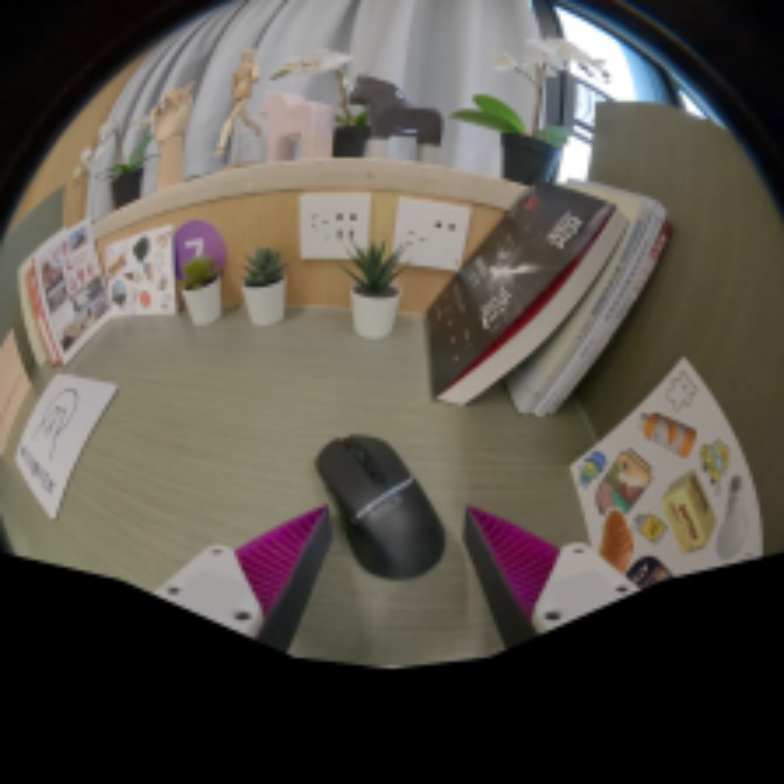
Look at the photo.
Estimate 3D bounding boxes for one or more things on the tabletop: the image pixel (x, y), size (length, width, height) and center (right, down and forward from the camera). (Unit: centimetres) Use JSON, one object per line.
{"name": "black computer mouse", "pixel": [393, 530], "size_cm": [10.2, 5.2, 3.7], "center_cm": [-0.9, 7.3, 18.6]}

